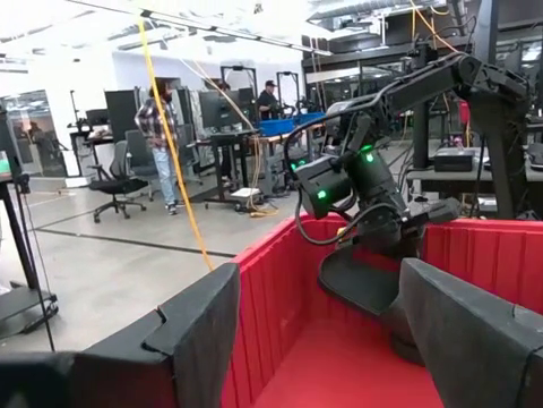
The z-distance from the camera to point (67,102) is 5.49 m.
The distance from the camera to point (405,42) is 5.31 m.
Seen from the camera, of point (244,222) and point (188,42) the further one is point (188,42).
The depth at point (468,59) is 0.51 m.
Of point (470,383) and point (309,296), the lower depth value goes to point (470,383).
The direct distance between point (470,383) and point (67,102) works out to 6.41 m.
Between point (405,42) and point (468,59), the distance is 5.53 m.
